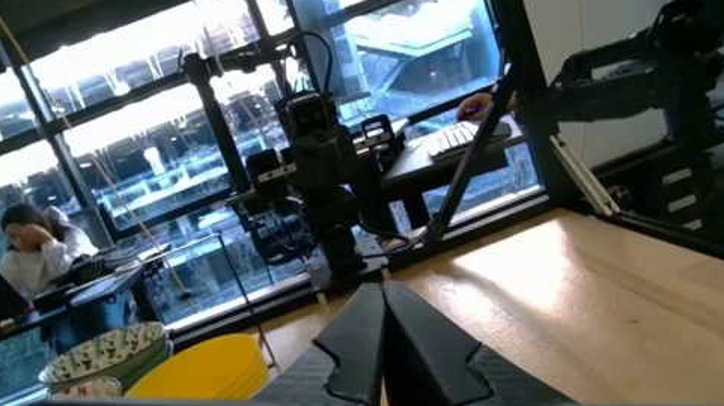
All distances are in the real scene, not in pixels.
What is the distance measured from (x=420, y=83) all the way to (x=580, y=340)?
3013mm

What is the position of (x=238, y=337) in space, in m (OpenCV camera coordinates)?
(-0.110, 0.120, 0.424)

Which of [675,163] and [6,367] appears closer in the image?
[675,163]

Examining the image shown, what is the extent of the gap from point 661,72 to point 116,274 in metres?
2.016

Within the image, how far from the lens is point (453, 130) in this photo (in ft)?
4.830

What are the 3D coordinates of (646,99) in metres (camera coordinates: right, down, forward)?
(0.457, -0.165, 0.809)

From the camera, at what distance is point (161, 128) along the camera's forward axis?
3092 mm

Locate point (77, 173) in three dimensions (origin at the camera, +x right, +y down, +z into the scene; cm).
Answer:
(-183.7, -18.9, 304.4)

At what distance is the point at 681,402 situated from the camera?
0.340m

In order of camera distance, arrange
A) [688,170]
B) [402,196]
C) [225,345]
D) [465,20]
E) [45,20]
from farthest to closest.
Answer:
1. [465,20]
2. [45,20]
3. [402,196]
4. [688,170]
5. [225,345]

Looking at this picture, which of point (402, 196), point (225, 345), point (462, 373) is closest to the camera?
point (462, 373)

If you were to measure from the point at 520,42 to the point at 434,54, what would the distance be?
8.758 ft

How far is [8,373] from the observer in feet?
10.123

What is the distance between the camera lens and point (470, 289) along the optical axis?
625 mm

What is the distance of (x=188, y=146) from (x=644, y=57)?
281.5cm

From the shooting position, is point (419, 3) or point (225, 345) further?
point (419, 3)

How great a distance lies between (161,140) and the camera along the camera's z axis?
3.102m

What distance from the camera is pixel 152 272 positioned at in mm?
2218

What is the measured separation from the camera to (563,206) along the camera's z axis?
0.782 meters

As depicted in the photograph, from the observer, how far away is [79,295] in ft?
6.209

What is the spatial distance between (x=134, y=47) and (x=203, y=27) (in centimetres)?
45.4

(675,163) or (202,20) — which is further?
(202,20)

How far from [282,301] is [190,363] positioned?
0.342m
